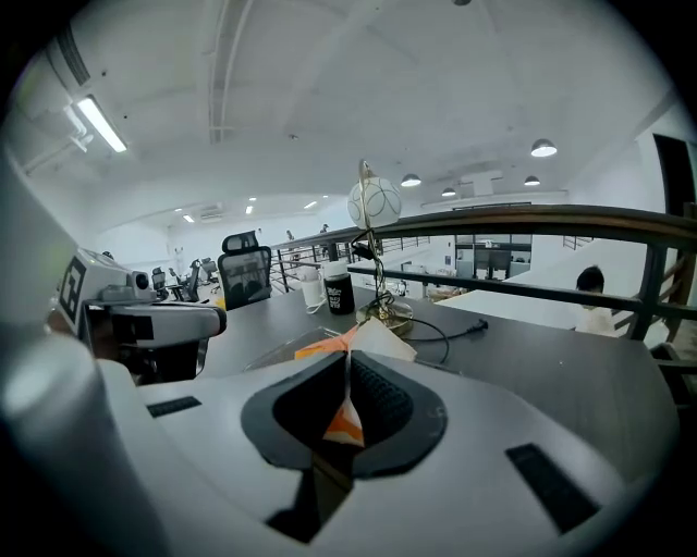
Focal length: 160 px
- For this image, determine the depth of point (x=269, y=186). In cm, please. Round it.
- Around 307 cm
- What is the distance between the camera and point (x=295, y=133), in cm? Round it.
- Around 257 cm
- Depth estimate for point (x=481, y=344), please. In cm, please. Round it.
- Around 26 cm
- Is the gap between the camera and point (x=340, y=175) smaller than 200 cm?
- No
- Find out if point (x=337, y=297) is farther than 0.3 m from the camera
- Yes
